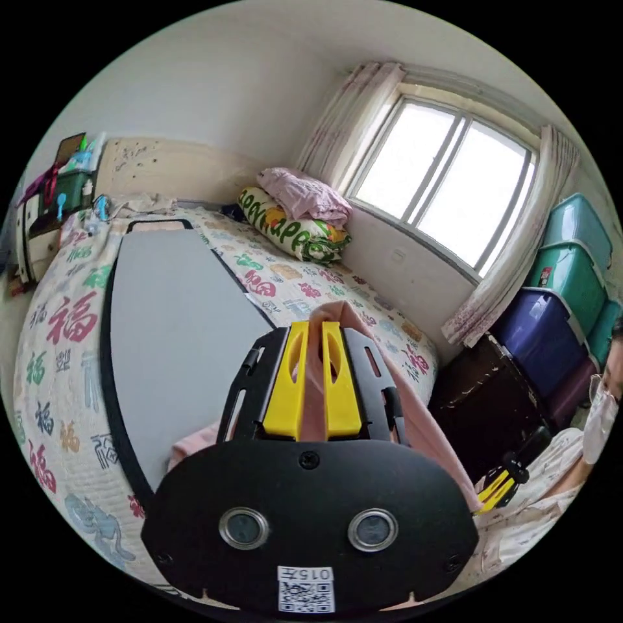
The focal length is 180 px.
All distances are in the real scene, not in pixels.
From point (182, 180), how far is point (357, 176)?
195.7cm

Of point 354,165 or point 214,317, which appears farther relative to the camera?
point 354,165

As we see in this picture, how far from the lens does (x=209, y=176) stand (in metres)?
1.432

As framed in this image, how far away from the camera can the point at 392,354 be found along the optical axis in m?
0.937

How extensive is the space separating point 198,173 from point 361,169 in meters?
1.836

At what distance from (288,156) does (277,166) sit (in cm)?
22.4

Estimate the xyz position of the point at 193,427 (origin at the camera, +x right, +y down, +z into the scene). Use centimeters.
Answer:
(-24.9, 22.2, 28.5)

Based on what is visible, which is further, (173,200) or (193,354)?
(173,200)

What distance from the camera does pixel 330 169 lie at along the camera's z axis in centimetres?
156.3

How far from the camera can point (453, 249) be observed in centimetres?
137.7

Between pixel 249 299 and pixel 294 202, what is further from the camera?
pixel 294 202

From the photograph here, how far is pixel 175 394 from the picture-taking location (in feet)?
1.036

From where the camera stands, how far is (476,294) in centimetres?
100.3

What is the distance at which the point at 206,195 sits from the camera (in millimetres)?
1542

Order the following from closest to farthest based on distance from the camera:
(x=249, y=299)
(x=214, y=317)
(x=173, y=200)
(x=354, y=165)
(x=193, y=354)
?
1. (x=193, y=354)
2. (x=214, y=317)
3. (x=249, y=299)
4. (x=173, y=200)
5. (x=354, y=165)

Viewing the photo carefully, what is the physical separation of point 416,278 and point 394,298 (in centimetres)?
28.2

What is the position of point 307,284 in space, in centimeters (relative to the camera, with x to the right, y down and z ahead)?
(-4.1, -21.6, 113.7)

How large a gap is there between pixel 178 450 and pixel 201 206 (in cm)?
222.0

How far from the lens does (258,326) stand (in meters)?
0.613

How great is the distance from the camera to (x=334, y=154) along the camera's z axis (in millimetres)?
1469

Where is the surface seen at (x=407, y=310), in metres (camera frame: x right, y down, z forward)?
(0.845, -0.076, 1.536)

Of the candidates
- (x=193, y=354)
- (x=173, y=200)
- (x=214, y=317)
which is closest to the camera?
(x=193, y=354)

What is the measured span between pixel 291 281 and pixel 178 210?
4.624 feet
